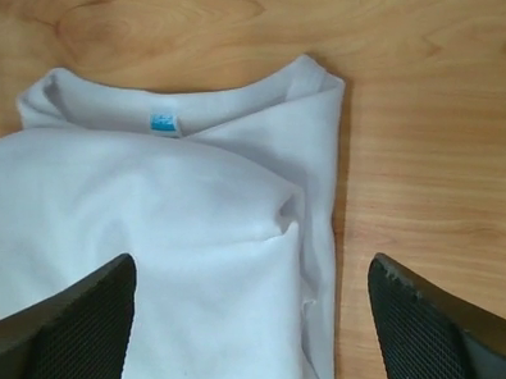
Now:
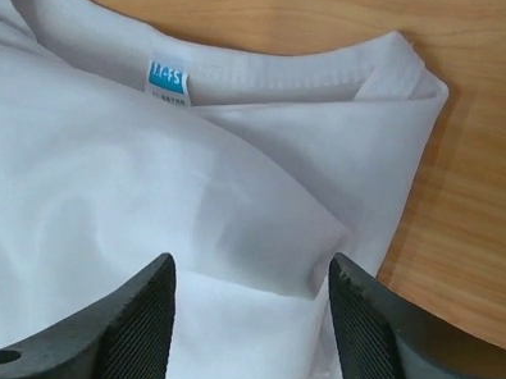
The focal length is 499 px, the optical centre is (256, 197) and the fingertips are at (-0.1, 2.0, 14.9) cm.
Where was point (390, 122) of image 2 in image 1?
[310, 110]
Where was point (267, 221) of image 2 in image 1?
[245, 194]
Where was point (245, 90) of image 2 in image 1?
[217, 116]
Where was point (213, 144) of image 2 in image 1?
[201, 154]
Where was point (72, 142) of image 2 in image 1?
[104, 180]
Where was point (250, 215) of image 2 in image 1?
[233, 195]
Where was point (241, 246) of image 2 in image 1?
[231, 215]
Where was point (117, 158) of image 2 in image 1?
[137, 182]
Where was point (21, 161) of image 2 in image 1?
[70, 205]
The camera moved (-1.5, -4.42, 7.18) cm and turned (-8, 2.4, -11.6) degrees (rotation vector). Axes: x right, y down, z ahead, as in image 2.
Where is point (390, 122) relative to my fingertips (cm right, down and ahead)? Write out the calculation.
Match in image 1: (310, 110)
Lens distortion: small
With the camera's turn undone = (310, 110) rotated by (8, -2.4, 11.6) degrees = (315, 48)
Shift in x = 315 − 390 = -75 px
Pixels from centre = 315 − 256 = 59 px
Depth = (focal length × move right − pixels from centre × move ahead) ÷ shift = (499 × (-1.5) − 59 × 7.18) ÷ (-75) = (-748.5 − 423.62) ÷ (-75) = -1172.12 ÷ (-75) = 15.6 cm
Right of the camera = (x − centre x) × depth ÷ focal length = (390 − 256) × 15.6 ÷ 499 = 4.2 cm
Down from the camera = (y − centre y) × depth ÷ focal length = (122 − 197) × 15.6 ÷ 499 = -2.3 cm
From the fingertips = (right, down, depth) − fingertips = (4.2, -2.3, 15.6) − (-0.1, 2.0, 14.9) = (4.3, -4.3, 0.7) cm
Would the fingertips close on that exact spot? no
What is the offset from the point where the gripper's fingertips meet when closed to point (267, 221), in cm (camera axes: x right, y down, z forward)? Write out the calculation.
Match in image 1: (245, 194)
Lens distortion: small
With the camera's turn undone = (245, 194) rotated by (8, -2.4, 11.6) degrees = (232, 120)
Shift in y = 120 − 221 = -101 px
Pixels from centre = 120 − 197 = -77 px
Depth = (focal length × move down − pixels from centre × move ahead) ÷ shift = (499 × (-4.42) − (-77) × 7.18) ÷ (-101) = (-2205.58 − (-552.86)) ÷ (-101) = -1652.72 ÷ (-101) = 16.4 cm
Right of the camera = (x − centre x) × depth ÷ focal length = (267 − 256) × 16.4 ÷ 499 = 0.4 cm
Down from the camera = (y − centre y) × depth ÷ focal length = (221 − 197) × 16.4 ÷ 499 = 0.8 cm
From the fingertips = (right, down, depth) − fingertips = (0.4, 0.8, 16.4) − (-0.1, 2.0, 14.9) = (0.5, -1.2, 1.5) cm
Would the fingertips close on that exact spot? no
